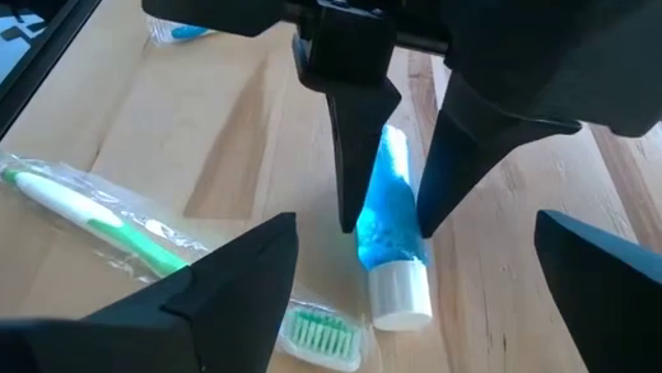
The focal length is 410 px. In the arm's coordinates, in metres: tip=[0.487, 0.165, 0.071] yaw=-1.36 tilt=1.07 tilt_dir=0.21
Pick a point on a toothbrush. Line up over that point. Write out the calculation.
Toothbrush: pixel (66, 201)
Where the gripper would land: (414, 297)
Offset right in the image ≈ -0.151 m
Offset up in the image ≈ 0.044 m
Image right, in the arm's axes = (cos(yaw), sin(yaw)) = (cos(-1.36), sin(-1.36)) = (0.209, -0.978)
Image up, in the arm's axes = (-sin(yaw), cos(yaw)) = (0.978, 0.209)
Move = offset right × image right + offset up × image up = -0.151 × (0.209, -0.978) + 0.044 × (0.978, 0.209) = (0.011, 0.157) m
Target = tip + move = (0.487, 0.165) + (0.011, 0.157) = (0.498, 0.322) m
Length of the move = √(0.011² + 0.157²) = 0.157 m
Lined up to begin with (within 0.02 m)? 0.157 ≥ 0.02, so no
